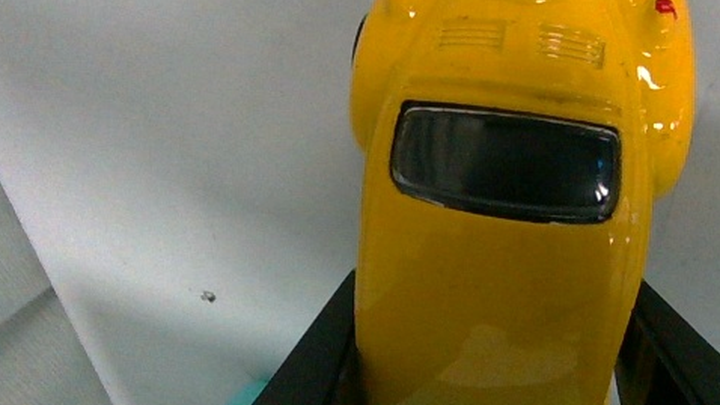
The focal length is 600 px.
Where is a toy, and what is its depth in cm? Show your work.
Location: (523, 77)
Endpoints: (363, 198), (652, 198)
Size in the image = 652 - 363 = 289 px
Physical size ≈ 3.5 cm
Depth = focal length · physical size / size in the image = 600 · 3.5 / 289 = 7.3 cm
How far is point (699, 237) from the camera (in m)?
0.12
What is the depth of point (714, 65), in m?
0.10
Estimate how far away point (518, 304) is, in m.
0.07
